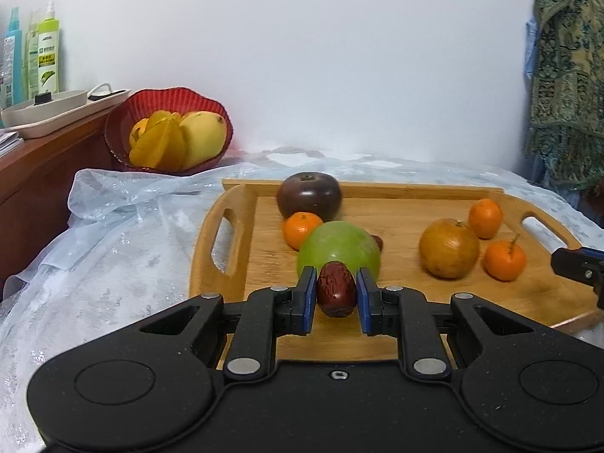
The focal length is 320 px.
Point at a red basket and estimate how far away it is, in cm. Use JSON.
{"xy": [170, 100], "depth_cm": 50.9}
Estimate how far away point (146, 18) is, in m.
0.482
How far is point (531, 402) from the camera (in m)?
0.043
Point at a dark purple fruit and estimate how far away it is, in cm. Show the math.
Pixel: (309, 194)
Edges: (276, 193), (342, 198)
Span in the image = √((342 - 276)² + (198 - 193)²) = 66 px
True span ≈ 6.5 cm
Depth = focal length · true span / span in the image = 320 · 6.5 / 66 = 31.5 cm
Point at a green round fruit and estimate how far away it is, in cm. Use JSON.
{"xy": [340, 248], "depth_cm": 19.9}
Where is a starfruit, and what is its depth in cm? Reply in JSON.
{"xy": [160, 143], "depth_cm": 37.6}
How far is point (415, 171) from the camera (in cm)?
54.9
